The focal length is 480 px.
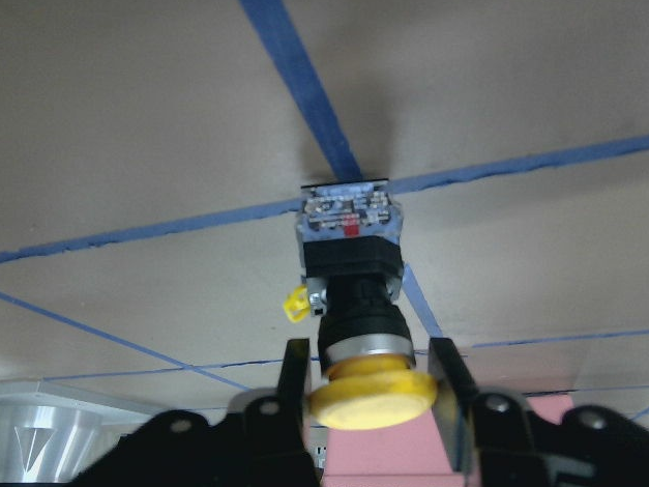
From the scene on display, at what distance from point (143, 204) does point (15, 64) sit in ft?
0.241

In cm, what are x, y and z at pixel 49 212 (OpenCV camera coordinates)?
(-11.5, -1.3, 20.5)

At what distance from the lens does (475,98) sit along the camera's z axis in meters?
0.142

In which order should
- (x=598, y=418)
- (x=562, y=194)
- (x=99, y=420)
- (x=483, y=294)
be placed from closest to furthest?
(x=598, y=418) → (x=562, y=194) → (x=483, y=294) → (x=99, y=420)

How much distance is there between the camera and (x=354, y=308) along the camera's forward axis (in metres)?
0.142

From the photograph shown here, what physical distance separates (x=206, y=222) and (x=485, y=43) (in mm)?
133

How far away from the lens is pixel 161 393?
1.919 ft

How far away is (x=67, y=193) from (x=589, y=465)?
0.192 m

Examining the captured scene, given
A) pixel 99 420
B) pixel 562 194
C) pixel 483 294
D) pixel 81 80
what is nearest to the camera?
pixel 81 80

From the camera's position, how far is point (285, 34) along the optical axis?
123mm

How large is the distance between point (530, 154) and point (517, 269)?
10.0cm

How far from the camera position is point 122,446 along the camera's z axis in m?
0.097

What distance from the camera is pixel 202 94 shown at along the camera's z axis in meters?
0.143

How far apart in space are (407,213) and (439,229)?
2.1 centimetres

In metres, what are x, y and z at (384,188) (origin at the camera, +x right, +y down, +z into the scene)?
(0.023, -0.021, 0.183)

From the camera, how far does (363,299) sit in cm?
14.4

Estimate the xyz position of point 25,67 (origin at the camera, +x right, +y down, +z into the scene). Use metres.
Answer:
(-0.083, -0.049, 0.135)

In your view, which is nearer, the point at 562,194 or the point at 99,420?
the point at 562,194

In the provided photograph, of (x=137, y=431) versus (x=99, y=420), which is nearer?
(x=137, y=431)

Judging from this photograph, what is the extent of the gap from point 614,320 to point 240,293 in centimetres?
24.9

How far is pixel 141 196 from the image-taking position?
0.193m

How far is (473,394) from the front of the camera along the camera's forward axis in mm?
114

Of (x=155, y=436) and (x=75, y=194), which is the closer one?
(x=155, y=436)
